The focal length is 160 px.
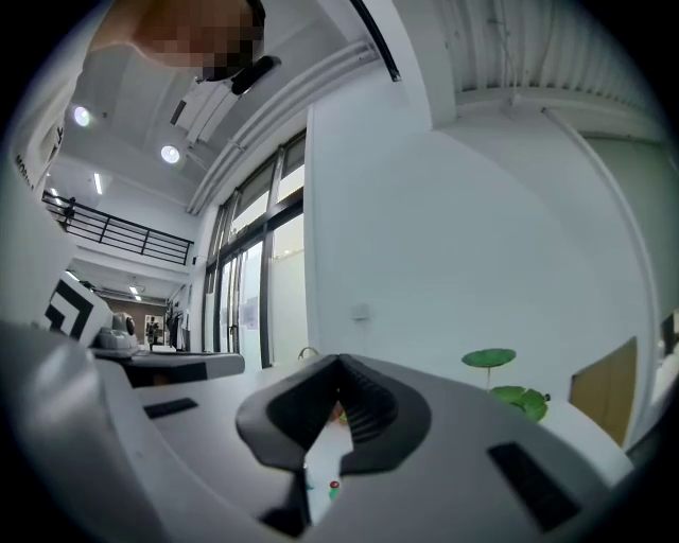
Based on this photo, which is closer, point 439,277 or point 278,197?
point 439,277

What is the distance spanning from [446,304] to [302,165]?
2.511 meters

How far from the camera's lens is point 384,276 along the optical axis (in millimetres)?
849

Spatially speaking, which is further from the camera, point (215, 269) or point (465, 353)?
point (215, 269)

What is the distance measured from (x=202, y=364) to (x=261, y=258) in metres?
2.065

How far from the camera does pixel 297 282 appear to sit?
64.47 inches

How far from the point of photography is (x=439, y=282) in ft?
2.296

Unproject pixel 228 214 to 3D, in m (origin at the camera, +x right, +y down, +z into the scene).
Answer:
(-2.552, -1.357, 3.099)

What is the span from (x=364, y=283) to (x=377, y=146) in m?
1.073

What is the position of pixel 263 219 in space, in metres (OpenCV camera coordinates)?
(-1.086, -0.780, 2.070)

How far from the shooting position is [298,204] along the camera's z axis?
1.805 meters

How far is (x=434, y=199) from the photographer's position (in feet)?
2.547

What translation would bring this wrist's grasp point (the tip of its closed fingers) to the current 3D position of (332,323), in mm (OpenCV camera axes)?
(-42, 251, 844)

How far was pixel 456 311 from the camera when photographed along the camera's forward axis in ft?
2.080

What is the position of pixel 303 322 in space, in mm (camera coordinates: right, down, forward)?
(-352, 469, 1484)

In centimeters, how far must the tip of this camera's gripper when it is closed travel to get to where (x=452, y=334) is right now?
76.3

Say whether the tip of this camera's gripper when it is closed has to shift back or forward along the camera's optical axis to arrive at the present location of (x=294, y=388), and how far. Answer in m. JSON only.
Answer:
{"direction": "back", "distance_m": 0.044}

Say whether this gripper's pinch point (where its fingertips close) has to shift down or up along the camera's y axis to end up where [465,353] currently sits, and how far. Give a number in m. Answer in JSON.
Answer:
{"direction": "down", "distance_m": 0.305}

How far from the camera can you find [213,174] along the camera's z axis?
2980 mm

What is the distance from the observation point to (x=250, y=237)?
224.7cm

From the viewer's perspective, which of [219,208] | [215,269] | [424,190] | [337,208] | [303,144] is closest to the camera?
[424,190]

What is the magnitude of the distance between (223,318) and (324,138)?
3.035 meters

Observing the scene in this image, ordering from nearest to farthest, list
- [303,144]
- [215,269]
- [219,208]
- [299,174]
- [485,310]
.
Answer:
[485,310] → [299,174] → [303,144] → [215,269] → [219,208]

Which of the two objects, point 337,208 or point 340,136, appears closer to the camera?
point 337,208

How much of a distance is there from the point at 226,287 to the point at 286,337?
1.752m

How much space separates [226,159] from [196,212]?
7.228 ft

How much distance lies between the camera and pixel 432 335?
66.8 centimetres
